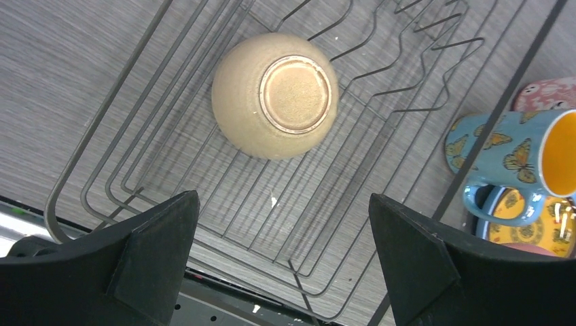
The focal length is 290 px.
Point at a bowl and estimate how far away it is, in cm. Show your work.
Pixel: (274, 85)
Edge pixels: (275, 32), (275, 158)
Size in pixels = 158 - 32 = 126 px
True size ≈ 9.8 cm
Distance = focal length × true size / size in pixels = 290 × 9.8 / 126 = 22.6 cm
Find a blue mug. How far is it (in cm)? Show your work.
Pixel: (524, 162)
Edge pixels: (519, 112), (519, 225)
Size in pixels = 225 - 112 = 113 px
True size ≈ 11.8 cm
Distance = focal length × true size / size in pixels = 290 × 11.8 / 113 = 30.3 cm
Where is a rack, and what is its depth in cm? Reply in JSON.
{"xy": [284, 242], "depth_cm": 30.5}
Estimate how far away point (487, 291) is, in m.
0.06
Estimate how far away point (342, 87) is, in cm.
32.3
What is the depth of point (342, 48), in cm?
31.7
